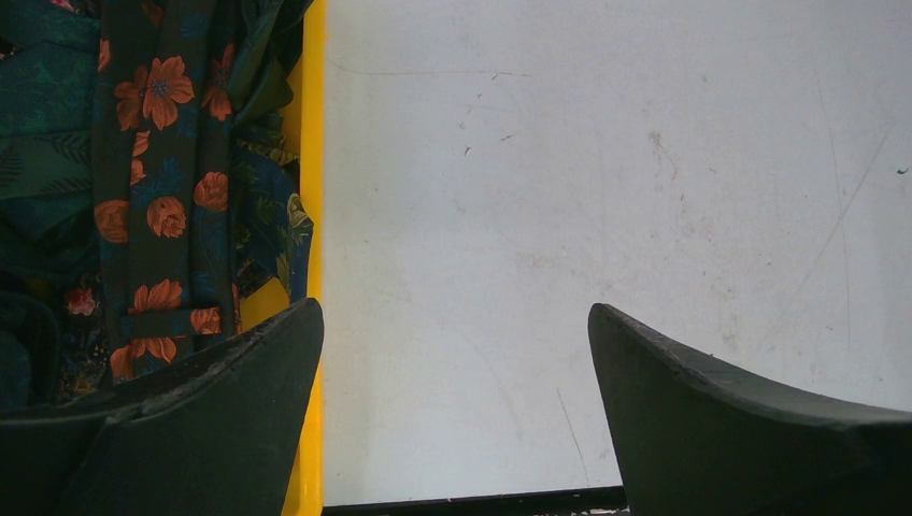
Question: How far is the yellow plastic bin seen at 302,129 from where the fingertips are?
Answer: 16.6 centimetres.

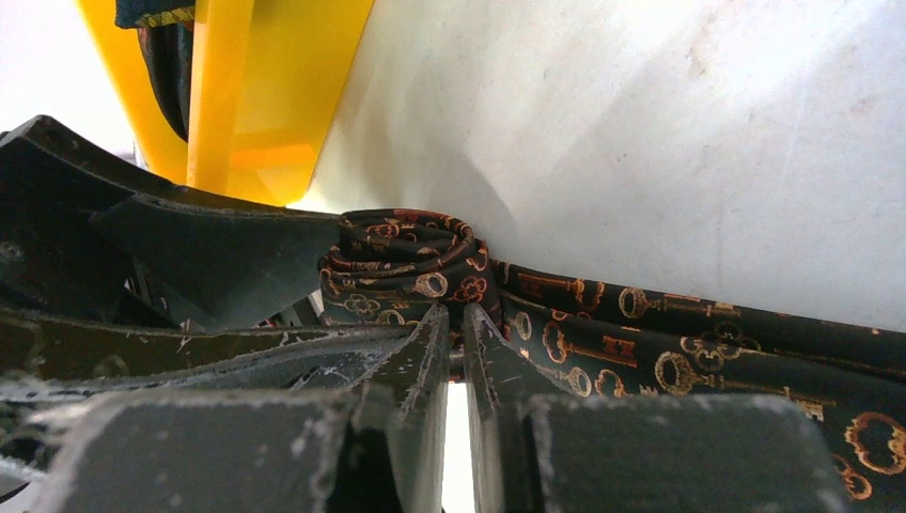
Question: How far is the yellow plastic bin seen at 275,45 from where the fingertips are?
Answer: 10.7 centimetres.

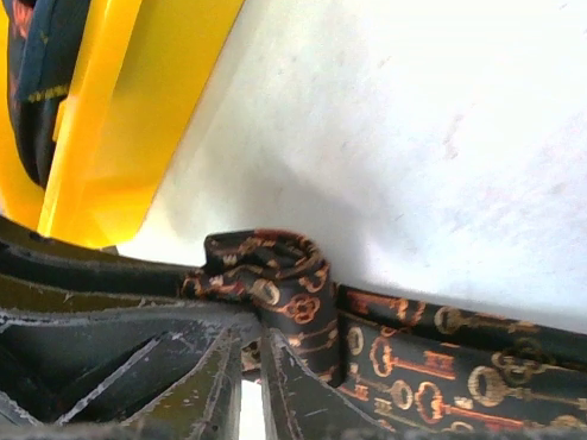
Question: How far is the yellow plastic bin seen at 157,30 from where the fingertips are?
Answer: 11.4 centimetres.

